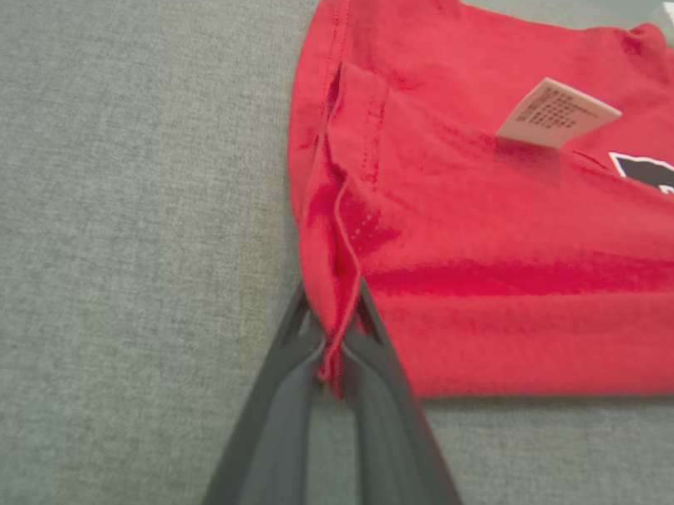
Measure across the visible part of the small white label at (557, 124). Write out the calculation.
True span ≈ 2.3 cm
Opposite edges: (548, 147), (574, 89)
Apparent span = √((574 − 548)² + (147 − 89)²) = 64 px
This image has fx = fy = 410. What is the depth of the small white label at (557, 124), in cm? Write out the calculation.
Depth = focal length × true span / apparent span = 410 × 2.3 / 64 = 14.7 cm
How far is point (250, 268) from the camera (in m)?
0.119
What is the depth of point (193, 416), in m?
0.098
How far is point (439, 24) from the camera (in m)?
0.204
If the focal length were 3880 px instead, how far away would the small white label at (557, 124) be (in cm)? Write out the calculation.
Depth = focal length × true span / apparent span = 3880 × 2.3 / 64 = 139.4 cm
